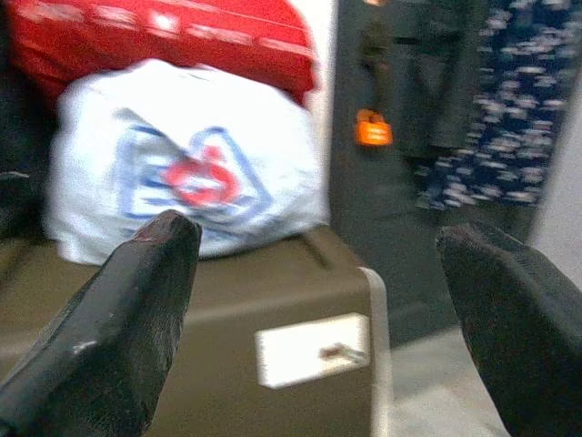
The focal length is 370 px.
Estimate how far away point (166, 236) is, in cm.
8.0
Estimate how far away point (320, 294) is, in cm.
36.6
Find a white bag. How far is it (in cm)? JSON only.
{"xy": [205, 143], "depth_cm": 40.1}
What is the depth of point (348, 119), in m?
0.857
